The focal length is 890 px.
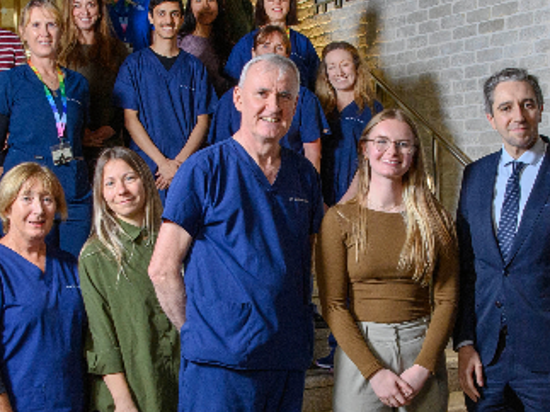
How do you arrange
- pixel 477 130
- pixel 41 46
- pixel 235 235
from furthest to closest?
pixel 477 130 > pixel 41 46 > pixel 235 235

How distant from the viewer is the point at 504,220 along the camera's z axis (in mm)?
2496

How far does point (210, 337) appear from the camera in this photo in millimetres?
2167

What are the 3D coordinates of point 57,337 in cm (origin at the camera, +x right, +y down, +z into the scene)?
(-57, 35, 242)

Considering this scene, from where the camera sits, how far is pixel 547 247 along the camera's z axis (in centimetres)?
241

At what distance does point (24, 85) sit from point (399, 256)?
174 centimetres

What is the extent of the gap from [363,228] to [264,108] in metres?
0.47

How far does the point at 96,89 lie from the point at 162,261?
2.01 metres

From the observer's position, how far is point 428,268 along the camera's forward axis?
2427mm

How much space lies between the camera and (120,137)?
412cm

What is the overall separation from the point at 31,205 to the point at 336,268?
0.83 m

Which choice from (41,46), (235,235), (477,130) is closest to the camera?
(235,235)

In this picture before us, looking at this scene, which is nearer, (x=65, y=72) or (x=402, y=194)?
(x=402, y=194)

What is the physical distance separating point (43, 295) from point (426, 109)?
346 centimetres

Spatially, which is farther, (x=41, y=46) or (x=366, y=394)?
(x=41, y=46)

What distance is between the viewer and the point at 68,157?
340 centimetres

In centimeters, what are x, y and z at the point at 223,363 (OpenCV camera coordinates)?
(-12, 37, 216)

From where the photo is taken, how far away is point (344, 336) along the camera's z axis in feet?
7.90

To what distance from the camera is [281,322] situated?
86.2 inches

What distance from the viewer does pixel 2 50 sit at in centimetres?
398

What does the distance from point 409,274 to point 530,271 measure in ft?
1.11

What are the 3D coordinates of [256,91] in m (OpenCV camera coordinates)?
(-0.04, -0.28, 2.17)

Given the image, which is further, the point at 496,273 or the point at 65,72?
the point at 65,72
